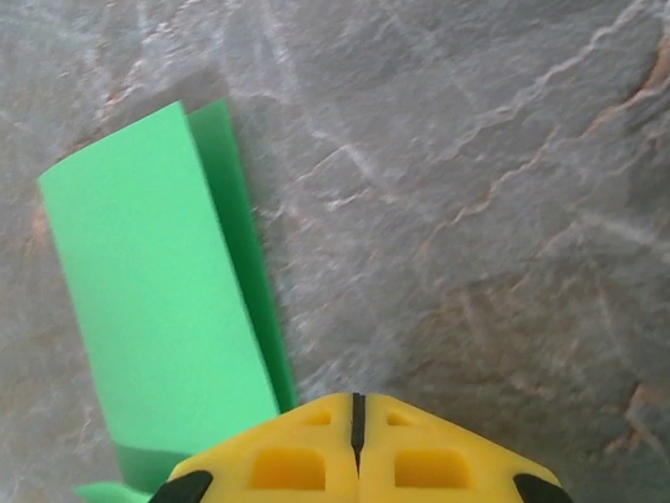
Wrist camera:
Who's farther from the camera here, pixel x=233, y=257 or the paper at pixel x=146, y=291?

paper at pixel x=146, y=291

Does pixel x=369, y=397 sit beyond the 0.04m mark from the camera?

yep

